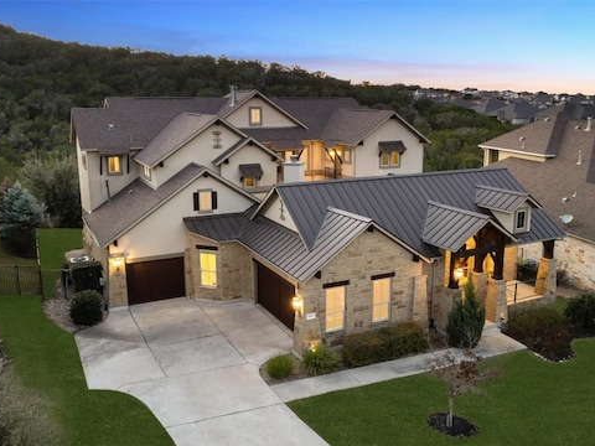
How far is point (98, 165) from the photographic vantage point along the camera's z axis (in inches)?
1146

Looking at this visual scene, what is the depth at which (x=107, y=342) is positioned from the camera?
20.5m

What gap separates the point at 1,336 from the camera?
66.1 ft

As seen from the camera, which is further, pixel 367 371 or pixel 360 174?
pixel 360 174

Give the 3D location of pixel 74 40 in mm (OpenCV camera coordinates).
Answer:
(-30021, -24705, 77432)

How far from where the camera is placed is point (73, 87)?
66.2 m

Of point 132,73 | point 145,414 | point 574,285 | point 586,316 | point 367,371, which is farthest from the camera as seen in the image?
point 132,73

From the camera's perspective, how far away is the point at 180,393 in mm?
16877

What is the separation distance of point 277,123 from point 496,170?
1552 centimetres

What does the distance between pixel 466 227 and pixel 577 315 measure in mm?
6252

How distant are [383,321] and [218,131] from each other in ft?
40.9

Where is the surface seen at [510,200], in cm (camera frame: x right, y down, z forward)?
(843, -91, 2207)

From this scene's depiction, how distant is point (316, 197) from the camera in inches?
861

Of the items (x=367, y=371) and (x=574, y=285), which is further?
(x=574, y=285)

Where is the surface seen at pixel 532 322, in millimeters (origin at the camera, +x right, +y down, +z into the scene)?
(8915, 3787, 21102)

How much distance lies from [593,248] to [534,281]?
3.07 metres

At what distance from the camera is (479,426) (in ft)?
49.5

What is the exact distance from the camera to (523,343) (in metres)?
20.5

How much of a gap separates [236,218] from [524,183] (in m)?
18.9

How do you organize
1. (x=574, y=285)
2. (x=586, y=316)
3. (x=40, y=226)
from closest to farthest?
(x=586, y=316) < (x=574, y=285) < (x=40, y=226)

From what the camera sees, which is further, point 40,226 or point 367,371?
point 40,226

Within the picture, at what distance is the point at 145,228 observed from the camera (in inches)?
945

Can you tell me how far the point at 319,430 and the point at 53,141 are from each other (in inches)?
1992
